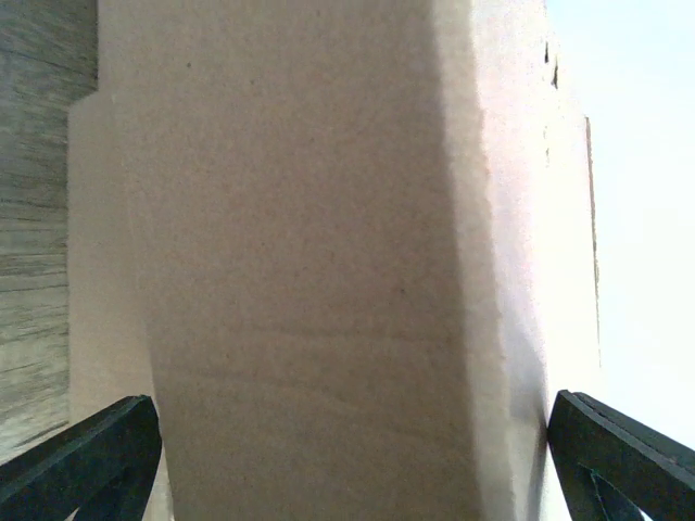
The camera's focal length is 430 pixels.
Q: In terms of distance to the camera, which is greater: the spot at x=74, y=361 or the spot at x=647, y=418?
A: the spot at x=647, y=418
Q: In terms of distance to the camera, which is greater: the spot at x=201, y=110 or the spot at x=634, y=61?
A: the spot at x=634, y=61
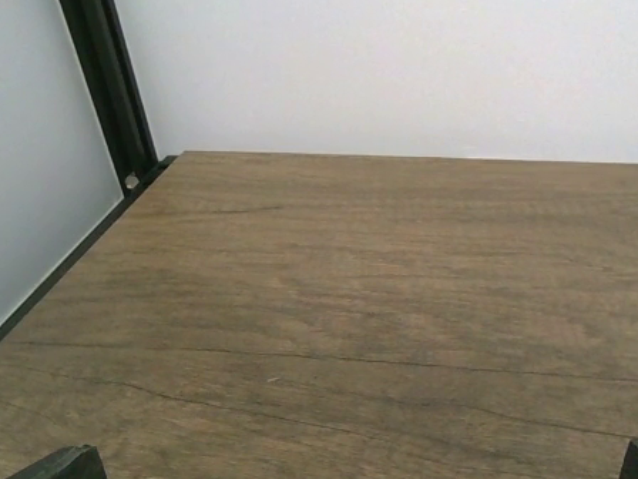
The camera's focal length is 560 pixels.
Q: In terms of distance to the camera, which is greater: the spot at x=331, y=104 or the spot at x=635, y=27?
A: the spot at x=331, y=104
